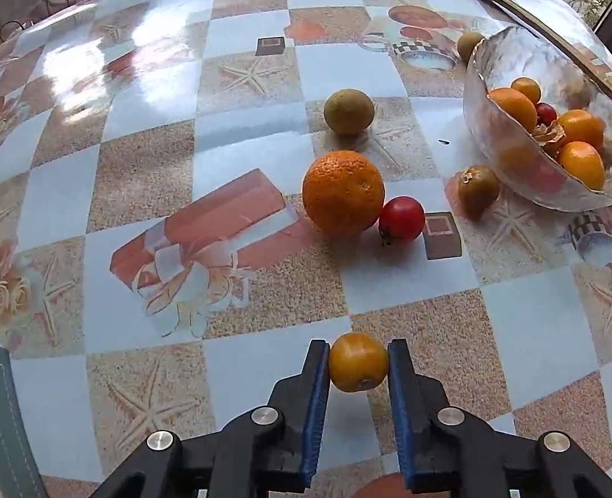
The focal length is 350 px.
Q: how far away is the spot at <61, 229> from the camera in this shot
Give it in m. Tell me briefly.
A: Its depth is about 0.167 m.
Q: What's the as-the-crow-flies distance from the spot at <234, 73> to the spot at <173, 201>? Give it in m. Tell me briefly.
A: Roughly 0.101 m.
Q: How far into the scene is the spot at <473, 320>, counting from the camera? Give it in m. Tell me briefly.
A: I'd estimate 0.147 m.
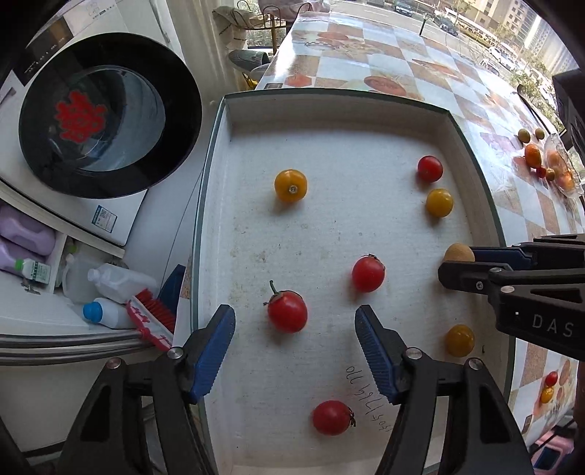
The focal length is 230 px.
Q: how far away is the spot at <314, 377> from the camera in this shot
Give it in m. Tell me briefly.
A: Its depth is about 0.123 m.
Q: What's the as-the-crow-flies distance from the spot at <371, 261> to the spot at <314, 377>? Give it in m. Tell me briefly.
A: Roughly 0.079 m.
Q: How far into the scene is the spot at <145, 263>, counting from the camera? Give it in m. Tell me briefly.
A: I'd estimate 0.713 m.
